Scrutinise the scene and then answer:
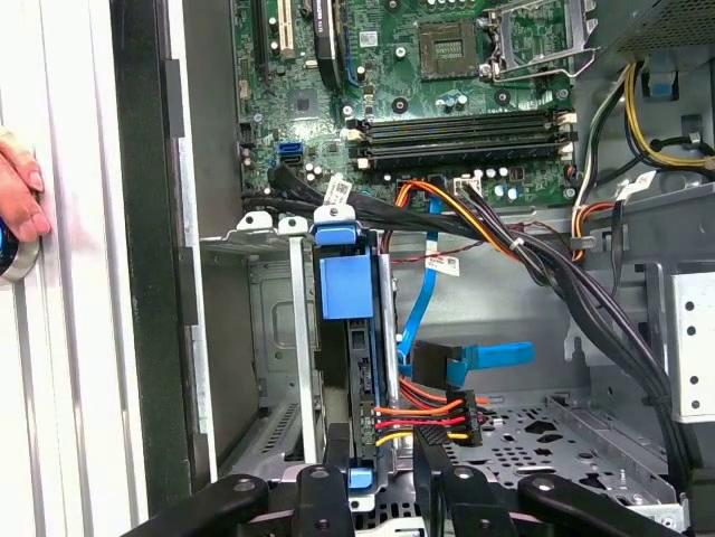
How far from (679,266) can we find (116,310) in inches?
15.02

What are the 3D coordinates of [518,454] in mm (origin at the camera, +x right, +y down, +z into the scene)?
(95, 104, 254)

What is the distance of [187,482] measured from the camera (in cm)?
17.5

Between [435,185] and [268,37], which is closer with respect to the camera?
[435,185]

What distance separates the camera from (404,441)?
0.670 ft

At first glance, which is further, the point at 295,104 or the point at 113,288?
the point at 113,288

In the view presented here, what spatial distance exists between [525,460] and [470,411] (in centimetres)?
8.0

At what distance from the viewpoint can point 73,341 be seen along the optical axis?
357 mm

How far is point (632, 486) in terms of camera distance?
0.687 feet

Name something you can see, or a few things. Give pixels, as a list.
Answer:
- blue cable [419,303]

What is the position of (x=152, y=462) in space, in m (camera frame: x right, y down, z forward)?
(-0.080, 0.075, 0.174)

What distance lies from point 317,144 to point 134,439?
0.902 feet

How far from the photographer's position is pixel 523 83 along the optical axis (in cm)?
32.1

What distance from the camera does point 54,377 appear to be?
0.36m

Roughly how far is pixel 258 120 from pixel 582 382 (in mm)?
315

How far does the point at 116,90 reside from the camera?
0.568 ft

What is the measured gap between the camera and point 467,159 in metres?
0.31
